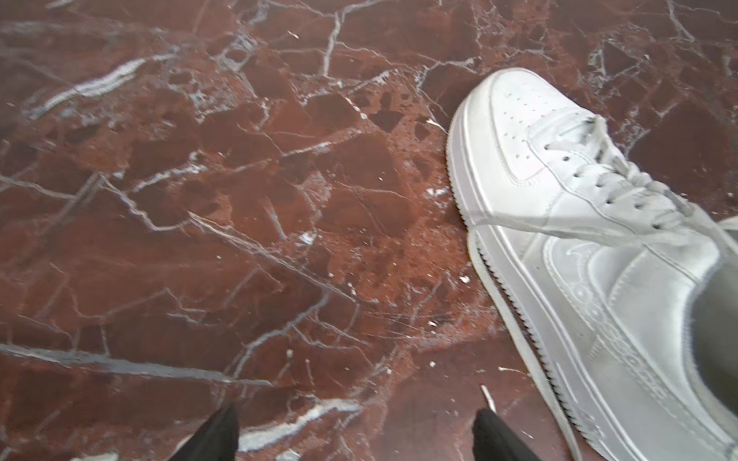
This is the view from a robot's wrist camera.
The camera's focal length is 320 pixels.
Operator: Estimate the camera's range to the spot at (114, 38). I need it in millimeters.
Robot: 297 millimeters.
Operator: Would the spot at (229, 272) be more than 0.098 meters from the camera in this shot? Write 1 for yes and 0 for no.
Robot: 1
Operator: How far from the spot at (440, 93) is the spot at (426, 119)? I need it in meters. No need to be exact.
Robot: 0.03 meters.
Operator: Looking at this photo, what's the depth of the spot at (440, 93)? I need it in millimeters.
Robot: 316 millimeters.
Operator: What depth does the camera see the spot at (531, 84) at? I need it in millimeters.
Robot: 255 millimeters.
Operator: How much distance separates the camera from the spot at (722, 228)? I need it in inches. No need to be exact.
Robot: 7 inches.
